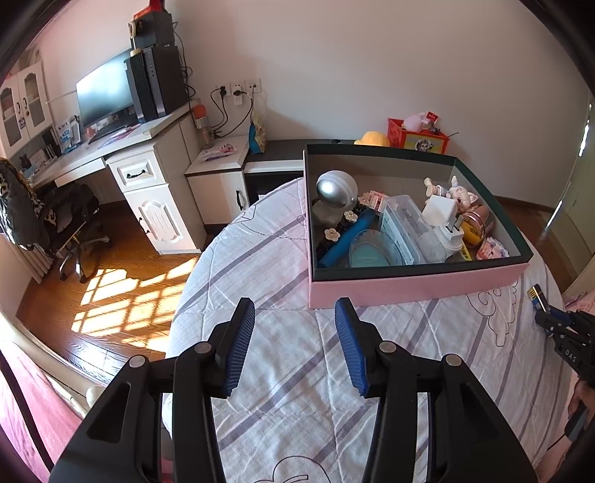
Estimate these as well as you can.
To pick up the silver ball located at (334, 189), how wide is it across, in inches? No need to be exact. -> About 2 in.
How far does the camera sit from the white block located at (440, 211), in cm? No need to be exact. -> Depth: 24 cm.
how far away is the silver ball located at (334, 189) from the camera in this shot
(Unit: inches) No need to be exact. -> The camera is 9 in from the silver ball located at (334, 189).
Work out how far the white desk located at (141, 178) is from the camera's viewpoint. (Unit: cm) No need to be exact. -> About 83 cm from the camera.
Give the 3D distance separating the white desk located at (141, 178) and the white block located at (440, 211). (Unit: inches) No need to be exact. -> I get 42 in.
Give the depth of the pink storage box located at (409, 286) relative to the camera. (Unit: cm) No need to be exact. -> Depth: 18 cm.
